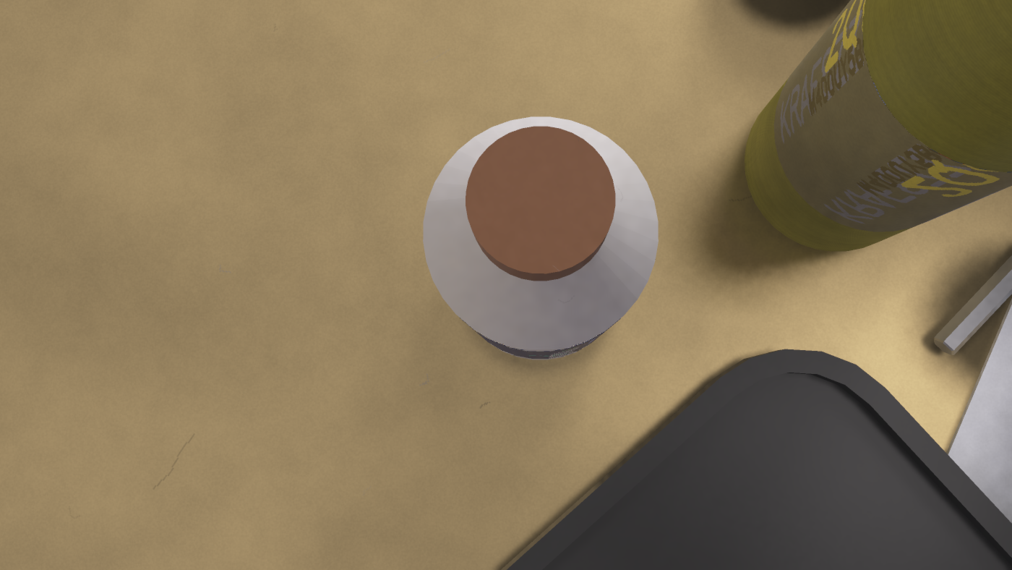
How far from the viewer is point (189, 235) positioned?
31.7 centimetres

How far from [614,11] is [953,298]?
0.486ft

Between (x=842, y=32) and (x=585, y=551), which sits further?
(x=585, y=551)

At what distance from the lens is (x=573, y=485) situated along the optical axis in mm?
303

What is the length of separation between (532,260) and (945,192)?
0.10 meters

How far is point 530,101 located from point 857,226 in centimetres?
11.6

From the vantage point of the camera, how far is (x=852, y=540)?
0.962 feet

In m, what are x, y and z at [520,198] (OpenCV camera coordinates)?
(0.003, -0.017, 0.185)

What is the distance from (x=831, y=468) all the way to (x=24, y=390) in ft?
0.88

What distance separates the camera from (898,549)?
29.2 centimetres

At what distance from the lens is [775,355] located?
0.29 metres

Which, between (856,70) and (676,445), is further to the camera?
(676,445)

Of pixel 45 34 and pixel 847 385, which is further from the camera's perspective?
pixel 45 34

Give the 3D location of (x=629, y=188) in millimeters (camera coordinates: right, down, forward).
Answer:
(28, -22, 213)

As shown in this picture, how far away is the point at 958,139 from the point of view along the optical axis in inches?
7.28

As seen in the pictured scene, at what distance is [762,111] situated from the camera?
0.30 m

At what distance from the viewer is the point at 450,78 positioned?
0.32 metres
